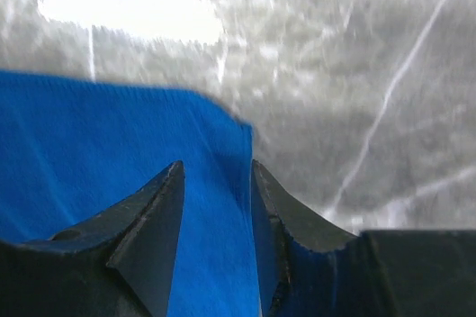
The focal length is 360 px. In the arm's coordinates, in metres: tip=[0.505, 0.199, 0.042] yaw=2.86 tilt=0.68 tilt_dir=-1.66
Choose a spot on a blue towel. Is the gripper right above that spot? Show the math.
Blue towel: pixel (36, 153)
Spot straight below the gripper: (225, 154)
Offset right in the image ~ -0.101 m
Offset up in the image ~ -0.003 m
Image right, in the arm's axes = (cos(yaw), sin(yaw)) = (cos(2.86), sin(2.86)) = (-0.961, 0.278)
Image up, in the arm's axes = (-sin(yaw), cos(yaw)) = (-0.278, -0.961)
Move = offset right * image right + offset up * image up = -0.101 * (-0.961, 0.278) + (-0.003) * (-0.278, -0.961) = (0.098, -0.025) m
Target = tip + move = (0.505, 0.199) + (0.098, -0.025) = (0.603, 0.174) m
Length of the move = sqrt(0.098**2 + (-0.025)**2) = 0.101 m
Lined up (within 0.02 m)? 0.101 >= 0.02, so no
